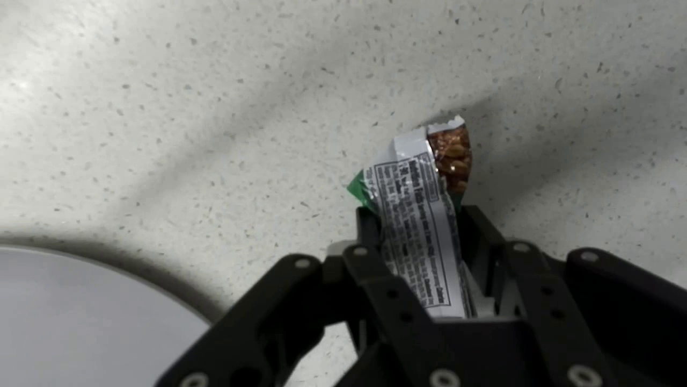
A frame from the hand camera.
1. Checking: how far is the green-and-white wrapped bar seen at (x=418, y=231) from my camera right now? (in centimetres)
16.0
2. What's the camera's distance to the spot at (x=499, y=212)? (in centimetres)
21.8
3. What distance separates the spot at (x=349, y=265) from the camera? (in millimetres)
118
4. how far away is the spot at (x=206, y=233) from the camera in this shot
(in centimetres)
21.4
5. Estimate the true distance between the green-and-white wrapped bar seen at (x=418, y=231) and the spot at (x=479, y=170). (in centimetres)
6.8
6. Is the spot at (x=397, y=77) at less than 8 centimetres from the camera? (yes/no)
no
